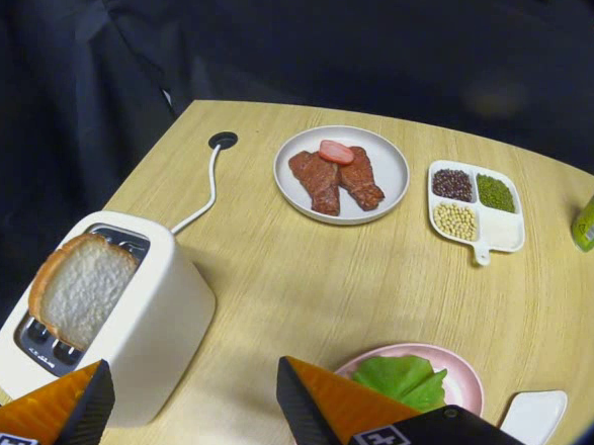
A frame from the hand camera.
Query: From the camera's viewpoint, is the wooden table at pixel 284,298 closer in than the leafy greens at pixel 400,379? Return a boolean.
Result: False
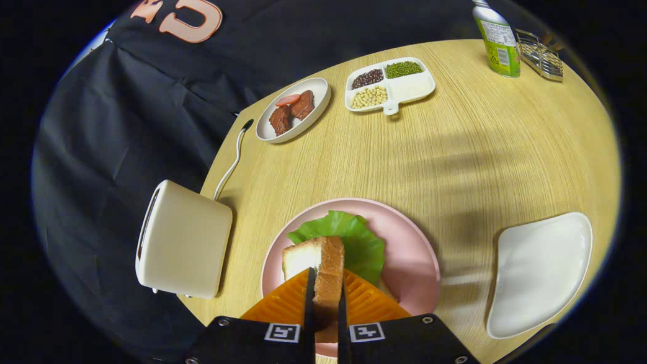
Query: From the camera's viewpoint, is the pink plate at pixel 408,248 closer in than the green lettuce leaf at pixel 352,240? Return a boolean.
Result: True
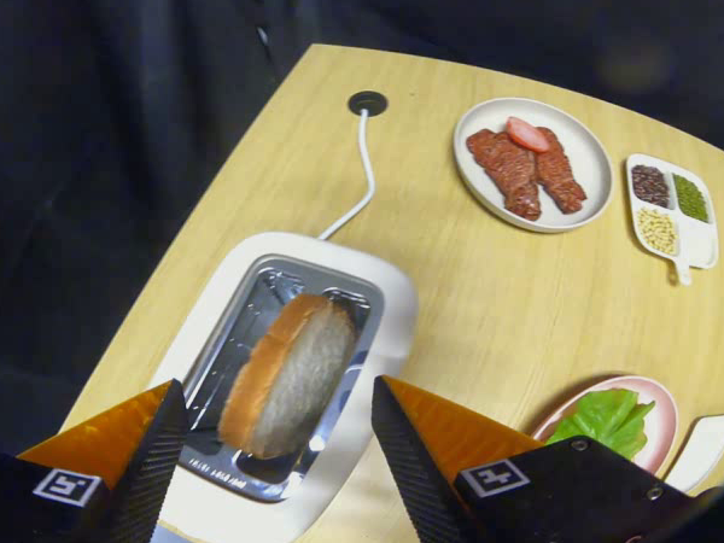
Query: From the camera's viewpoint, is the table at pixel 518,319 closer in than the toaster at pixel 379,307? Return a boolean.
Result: False
